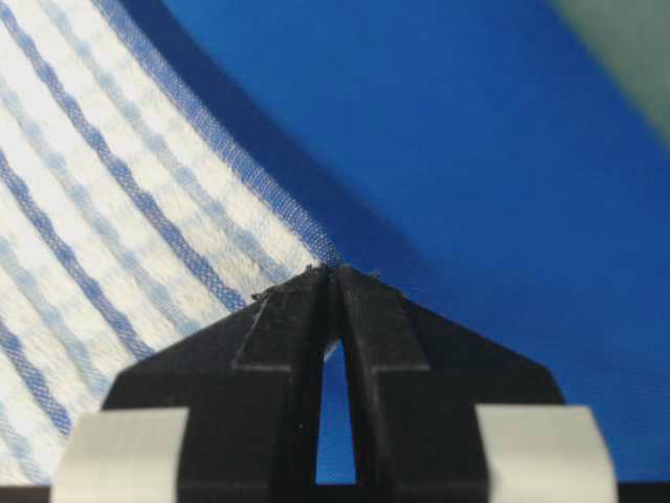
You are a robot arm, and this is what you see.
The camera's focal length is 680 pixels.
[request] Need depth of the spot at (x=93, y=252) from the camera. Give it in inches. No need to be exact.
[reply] 8 inches
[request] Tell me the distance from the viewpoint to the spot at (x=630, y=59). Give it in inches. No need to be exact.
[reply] 8 inches
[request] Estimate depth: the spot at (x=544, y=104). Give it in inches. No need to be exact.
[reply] 9 inches
